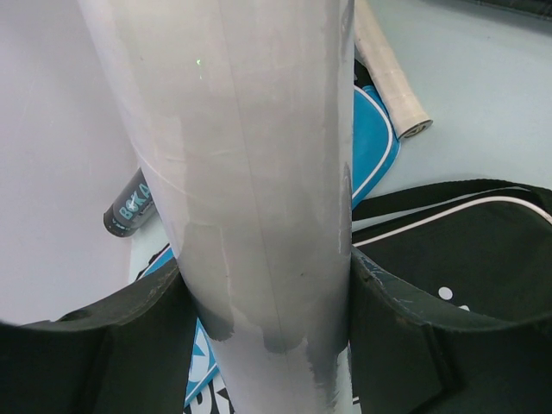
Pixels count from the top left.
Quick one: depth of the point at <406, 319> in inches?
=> 2.7 inches
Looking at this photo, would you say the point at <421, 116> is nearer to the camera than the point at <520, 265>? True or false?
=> false
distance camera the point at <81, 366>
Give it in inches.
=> 2.1 inches
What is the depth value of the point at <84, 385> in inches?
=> 2.2 inches
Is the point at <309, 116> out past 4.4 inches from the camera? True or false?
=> false
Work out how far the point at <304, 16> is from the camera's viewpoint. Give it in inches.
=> 2.4 inches
